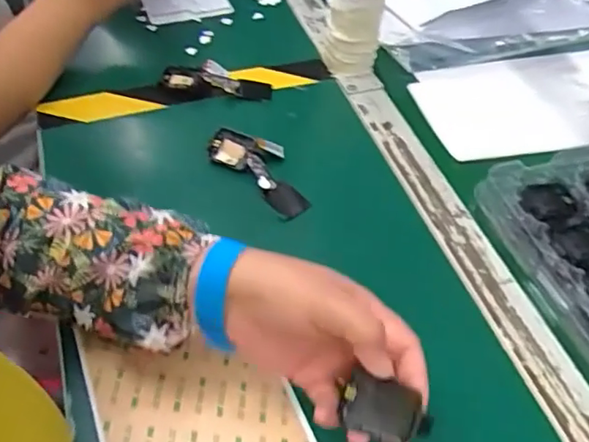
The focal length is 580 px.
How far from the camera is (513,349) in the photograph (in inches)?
16.68

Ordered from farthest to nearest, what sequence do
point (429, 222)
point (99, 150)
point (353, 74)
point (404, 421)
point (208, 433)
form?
point (353, 74) → point (99, 150) → point (429, 222) → point (208, 433) → point (404, 421)

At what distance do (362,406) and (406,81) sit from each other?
1.389ft

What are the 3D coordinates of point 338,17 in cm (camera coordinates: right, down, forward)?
(4.4, -20.3, 58.2)

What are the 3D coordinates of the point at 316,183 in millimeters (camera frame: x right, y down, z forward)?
(20, -34, 520)

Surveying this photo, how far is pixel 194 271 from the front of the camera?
1.129 feet

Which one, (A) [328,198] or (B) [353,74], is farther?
(B) [353,74]

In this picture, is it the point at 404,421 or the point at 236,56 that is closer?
the point at 404,421

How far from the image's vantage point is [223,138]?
531 millimetres

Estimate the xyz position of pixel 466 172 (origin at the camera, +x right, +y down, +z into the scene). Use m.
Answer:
(0.161, -0.046, 0.547)

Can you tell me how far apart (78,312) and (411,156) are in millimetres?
334

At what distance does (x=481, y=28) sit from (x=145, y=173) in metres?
0.445

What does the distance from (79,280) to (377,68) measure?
0.424m

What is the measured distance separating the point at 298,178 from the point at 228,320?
0.699ft

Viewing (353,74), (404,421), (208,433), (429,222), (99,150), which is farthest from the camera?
(353,74)

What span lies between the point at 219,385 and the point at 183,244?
0.362ft

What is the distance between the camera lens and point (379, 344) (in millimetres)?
300

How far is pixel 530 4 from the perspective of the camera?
28.34 inches

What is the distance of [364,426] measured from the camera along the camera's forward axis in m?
0.310

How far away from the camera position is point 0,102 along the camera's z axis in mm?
697

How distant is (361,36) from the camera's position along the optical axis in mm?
588

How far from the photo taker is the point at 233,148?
1.732 ft

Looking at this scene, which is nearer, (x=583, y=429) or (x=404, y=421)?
(x=404, y=421)
